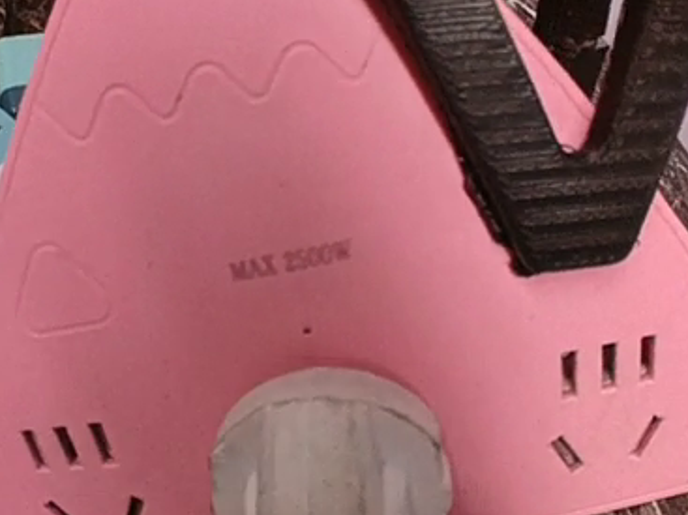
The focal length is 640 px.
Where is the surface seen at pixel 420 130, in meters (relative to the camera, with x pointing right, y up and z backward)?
(0.009, 0.015, -0.077)

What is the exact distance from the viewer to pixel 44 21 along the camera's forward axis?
277 millimetres

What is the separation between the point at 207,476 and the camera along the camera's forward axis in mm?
91

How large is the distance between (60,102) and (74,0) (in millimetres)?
13

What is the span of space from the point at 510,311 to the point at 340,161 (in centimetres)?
3.0

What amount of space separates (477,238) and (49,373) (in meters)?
0.06

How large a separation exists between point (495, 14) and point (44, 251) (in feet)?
0.21

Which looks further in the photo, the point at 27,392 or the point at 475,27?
the point at 27,392

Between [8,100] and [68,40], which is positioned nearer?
[68,40]

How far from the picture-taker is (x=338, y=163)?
7.8 cm

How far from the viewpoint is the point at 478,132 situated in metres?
0.07

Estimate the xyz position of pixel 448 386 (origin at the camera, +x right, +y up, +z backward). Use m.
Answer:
(0.015, -0.018, -0.087)

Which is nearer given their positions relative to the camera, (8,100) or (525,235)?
(525,235)

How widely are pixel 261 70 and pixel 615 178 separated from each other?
0.146 feet

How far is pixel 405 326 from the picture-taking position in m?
0.08

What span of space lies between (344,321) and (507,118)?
0.03m

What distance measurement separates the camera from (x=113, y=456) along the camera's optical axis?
3.63 inches

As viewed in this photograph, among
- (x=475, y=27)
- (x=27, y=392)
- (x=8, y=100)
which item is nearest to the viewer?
(x=475, y=27)

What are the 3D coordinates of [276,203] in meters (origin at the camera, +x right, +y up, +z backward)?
(-0.008, 0.007, -0.079)

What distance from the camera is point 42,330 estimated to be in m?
0.08

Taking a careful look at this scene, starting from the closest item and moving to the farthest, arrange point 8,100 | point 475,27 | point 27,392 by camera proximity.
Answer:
point 475,27, point 27,392, point 8,100

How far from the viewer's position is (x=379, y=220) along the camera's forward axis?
0.08 m

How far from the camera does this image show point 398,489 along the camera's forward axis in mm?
74
